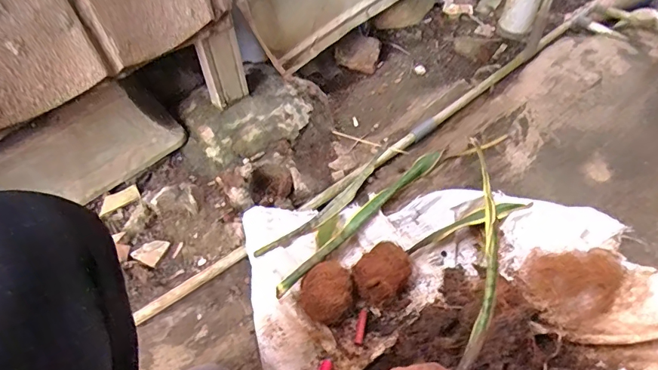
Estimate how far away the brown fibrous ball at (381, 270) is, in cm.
74.5
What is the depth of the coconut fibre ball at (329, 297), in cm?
72.6
